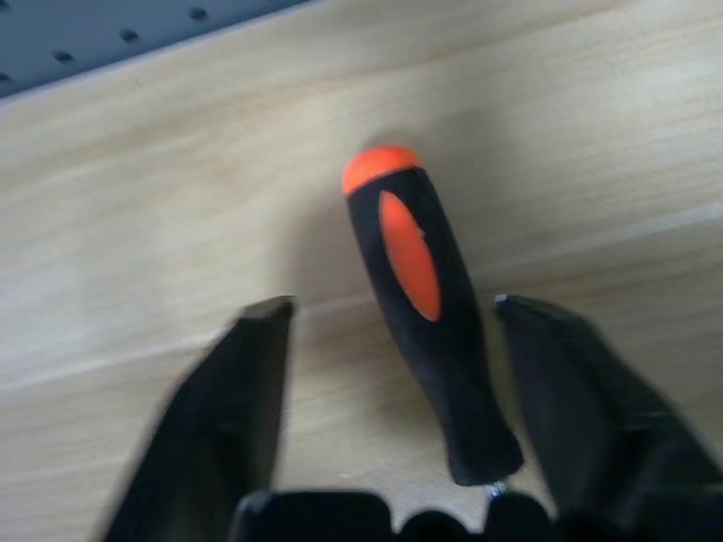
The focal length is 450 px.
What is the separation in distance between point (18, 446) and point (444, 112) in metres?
0.171

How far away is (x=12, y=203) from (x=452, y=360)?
165 mm

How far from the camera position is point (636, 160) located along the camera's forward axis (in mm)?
124

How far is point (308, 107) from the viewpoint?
0.146m

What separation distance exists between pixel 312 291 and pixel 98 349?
0.073 meters

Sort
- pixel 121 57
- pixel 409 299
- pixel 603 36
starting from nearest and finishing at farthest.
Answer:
pixel 409 299 → pixel 603 36 → pixel 121 57

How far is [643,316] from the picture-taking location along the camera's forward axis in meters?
0.116

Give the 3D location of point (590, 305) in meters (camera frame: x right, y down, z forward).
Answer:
(0.062, 0.008, 0.119)

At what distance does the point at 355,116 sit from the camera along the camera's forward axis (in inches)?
5.61

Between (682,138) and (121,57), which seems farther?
(121,57)

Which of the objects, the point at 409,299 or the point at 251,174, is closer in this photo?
the point at 409,299

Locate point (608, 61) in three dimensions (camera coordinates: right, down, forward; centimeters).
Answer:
(7.3, -6.3, 13.0)

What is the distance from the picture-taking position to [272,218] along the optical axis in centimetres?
14.1

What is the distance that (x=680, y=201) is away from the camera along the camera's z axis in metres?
0.120

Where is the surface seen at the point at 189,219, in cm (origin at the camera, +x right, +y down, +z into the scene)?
(-5.7, -1.8, 14.7)

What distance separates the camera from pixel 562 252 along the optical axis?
0.124 m

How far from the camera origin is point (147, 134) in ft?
0.506

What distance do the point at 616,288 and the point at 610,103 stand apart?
5.5 centimetres

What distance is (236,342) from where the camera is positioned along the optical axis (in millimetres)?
81

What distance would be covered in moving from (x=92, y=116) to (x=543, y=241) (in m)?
0.160

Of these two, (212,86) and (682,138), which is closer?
(682,138)

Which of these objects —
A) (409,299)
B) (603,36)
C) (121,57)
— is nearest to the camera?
(409,299)
